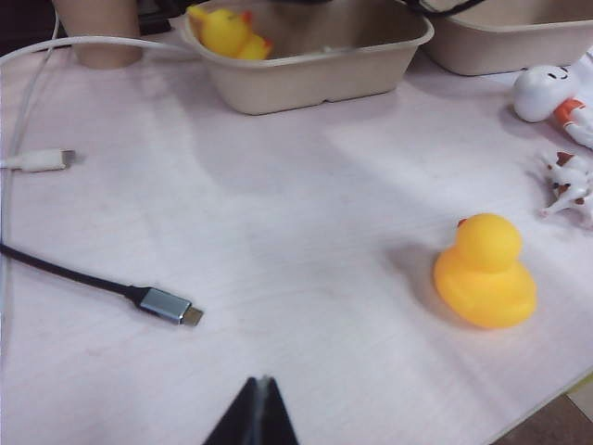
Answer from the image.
the duck lateral offset from the gripper axis:
left: 48 millimetres
the box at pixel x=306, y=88 lateral offset from the gripper axis:
right: 8 millimetres
in-hand camera vertical offset from the gripper's centerline to the duck:
up: 52 millimetres
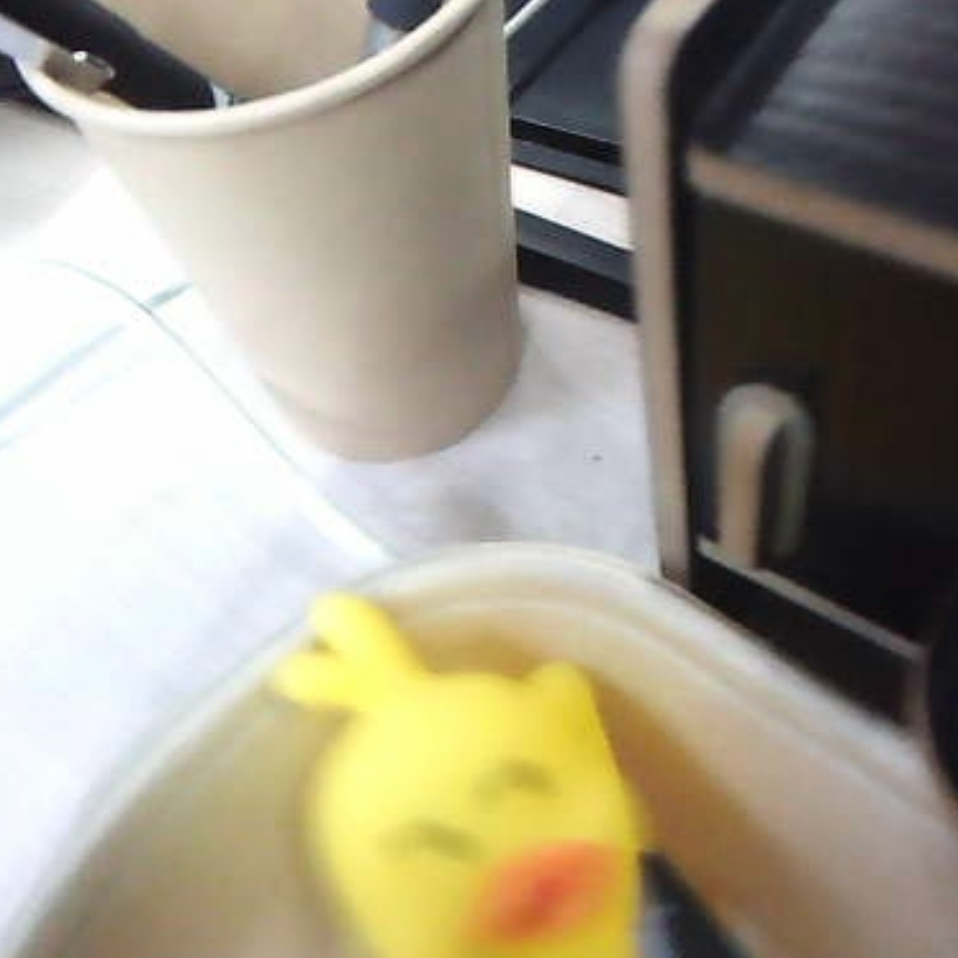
the blurred duck at pixel x=463, y=848 lateral offset from the gripper axis:
right: 14 millimetres
